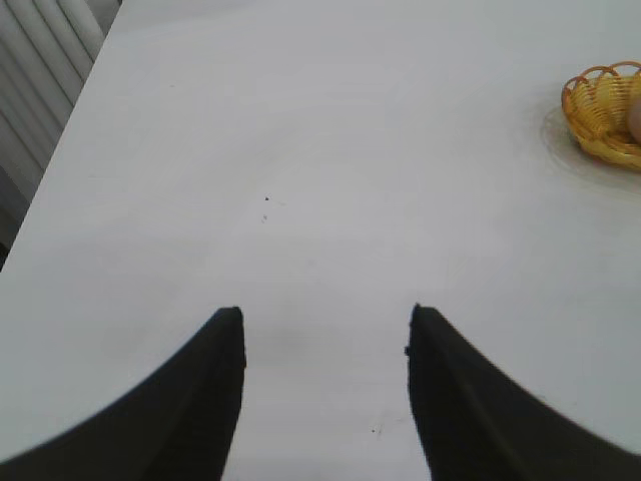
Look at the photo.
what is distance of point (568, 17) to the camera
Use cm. 56.1
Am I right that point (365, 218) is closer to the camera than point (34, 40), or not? yep
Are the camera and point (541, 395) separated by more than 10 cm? yep
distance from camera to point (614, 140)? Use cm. 43.6
